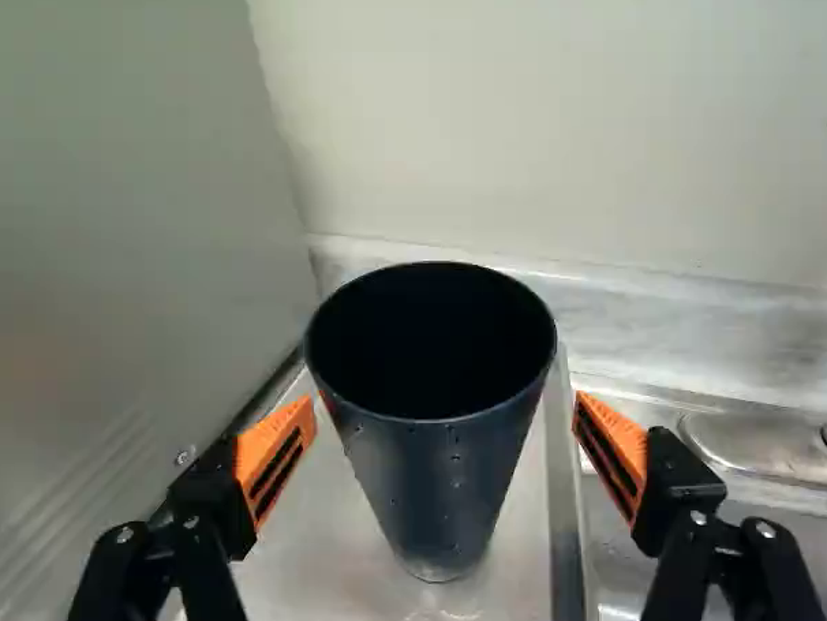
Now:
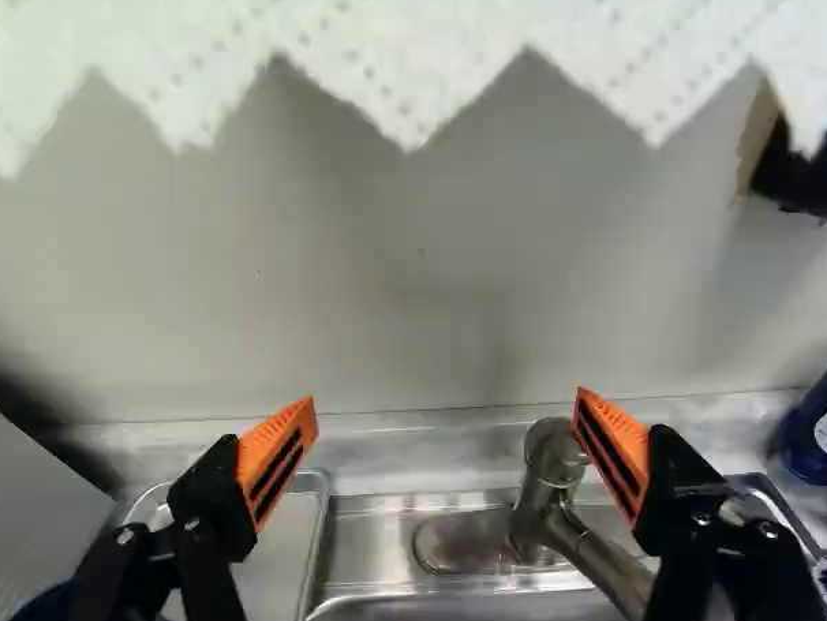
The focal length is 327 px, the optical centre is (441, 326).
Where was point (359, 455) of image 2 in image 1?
[603, 320]
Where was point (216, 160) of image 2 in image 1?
out of view
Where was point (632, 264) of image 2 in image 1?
out of view
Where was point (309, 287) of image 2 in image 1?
[682, 27]
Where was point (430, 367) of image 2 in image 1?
[760, 201]
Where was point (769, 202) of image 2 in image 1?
out of view
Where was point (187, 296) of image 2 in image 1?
[517, 31]
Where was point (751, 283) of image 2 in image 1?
out of view
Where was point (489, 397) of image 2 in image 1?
[805, 272]
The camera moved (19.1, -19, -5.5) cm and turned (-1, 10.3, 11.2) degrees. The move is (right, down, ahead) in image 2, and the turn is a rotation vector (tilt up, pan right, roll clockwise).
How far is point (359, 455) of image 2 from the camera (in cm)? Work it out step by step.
In image 1: (603, 320)
Lens distortion: small
With the camera's turn undone = (603, 320) rotated by (1, -10.3, -11.2) degrees = (531, 291)
Shift in x = 531 − 359 = 172 px
Pixels from centre = 531 − 441 = 90 px
Depth = (focal length × move right − pixels from centre × move ahead) ÷ shift = (327 × 19.1 − 90 × (-5.5)) ÷ 172 = (6245.7 − (-495)) ÷ 172 = 6740.7 ÷ 172 = 39.2 cm
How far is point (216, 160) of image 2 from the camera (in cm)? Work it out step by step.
In image 1: out of view, so can't triangulate
Depth ≈ 21.6 cm
